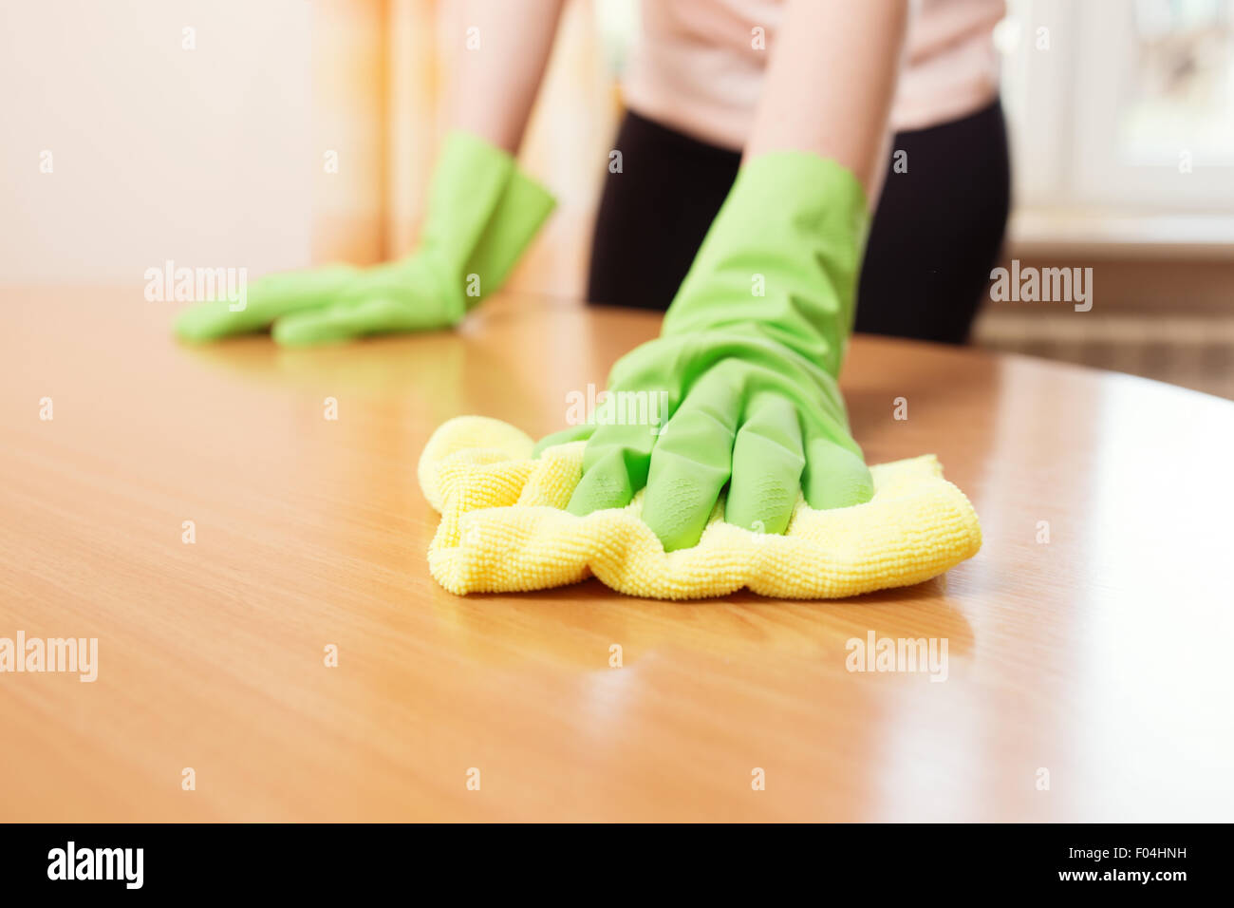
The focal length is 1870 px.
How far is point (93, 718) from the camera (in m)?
0.627
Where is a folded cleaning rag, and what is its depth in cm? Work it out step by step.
Location: (630, 555)
Endpoints: (428, 501), (976, 550)
Apparent size = √((976 - 428)² + (550 - 501)²) = 550 px
Physical size ≈ 21.6 cm
Depth = focal length · physical size / apparent size = 1870 · 21.6 / 550 = 73.4 cm
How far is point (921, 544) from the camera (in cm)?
73.1
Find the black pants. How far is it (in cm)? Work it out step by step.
Location: (902, 238)
Endpoints: (599, 220), (1006, 224)
Apparent size = √((1006 - 599)² + (224 - 220)²) = 407 px
Physical size ≈ 34.0 cm
Depth = focal length · physical size / apparent size = 1870 · 34.0 / 407 = 156.2 cm
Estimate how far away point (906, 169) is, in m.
1.543
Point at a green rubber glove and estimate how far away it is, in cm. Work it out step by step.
Location: (740, 367)
Endpoints: (666, 549), (833, 163)
Apparent size = √((833 - 666)² + (549 - 163)²) = 421 px
Physical size ≈ 20.2 cm
Depth = focal length · physical size / apparent size = 1870 · 20.2 / 421 = 89.7 cm
